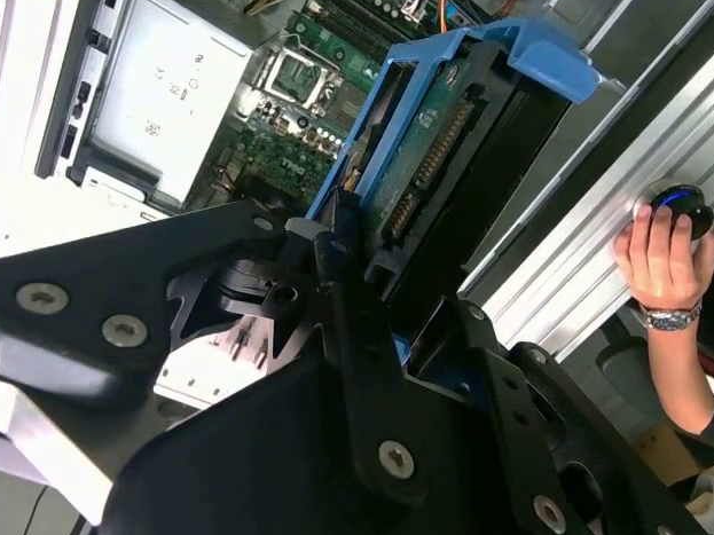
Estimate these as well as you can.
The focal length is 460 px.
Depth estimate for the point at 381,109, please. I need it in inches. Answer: 7.4 in
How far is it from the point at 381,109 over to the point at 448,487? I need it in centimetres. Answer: 15.4 cm
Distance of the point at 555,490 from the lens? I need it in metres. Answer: 0.073 m
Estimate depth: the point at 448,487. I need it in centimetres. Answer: 7.0 cm
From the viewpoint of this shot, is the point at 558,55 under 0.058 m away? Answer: Nope
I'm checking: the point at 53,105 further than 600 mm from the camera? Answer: Nope
